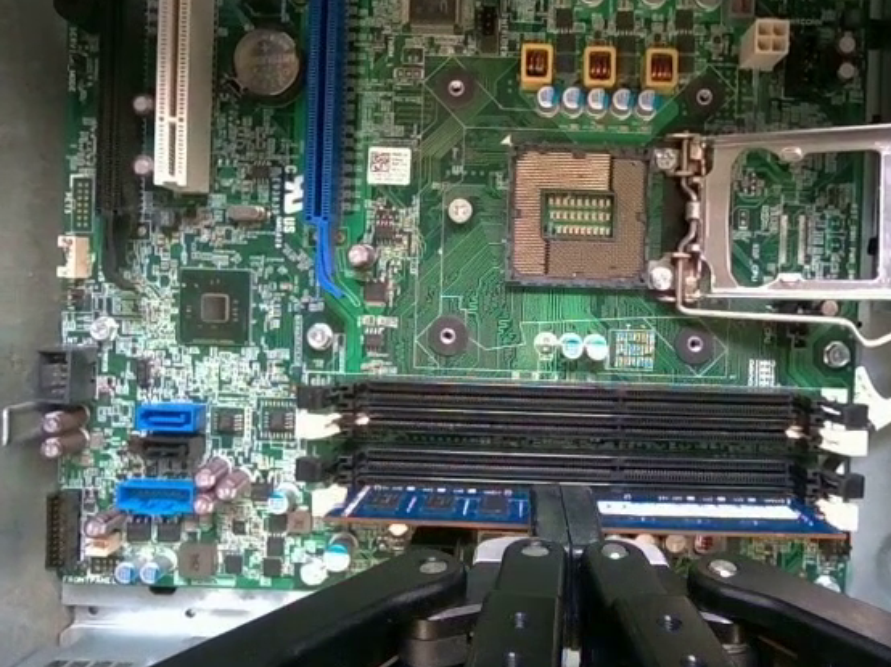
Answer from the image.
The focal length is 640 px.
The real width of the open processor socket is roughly 0.040 meters.
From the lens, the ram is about 0.177 meters away.
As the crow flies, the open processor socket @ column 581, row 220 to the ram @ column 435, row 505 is 0.093 meters.
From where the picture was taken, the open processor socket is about 0.192 meters away.
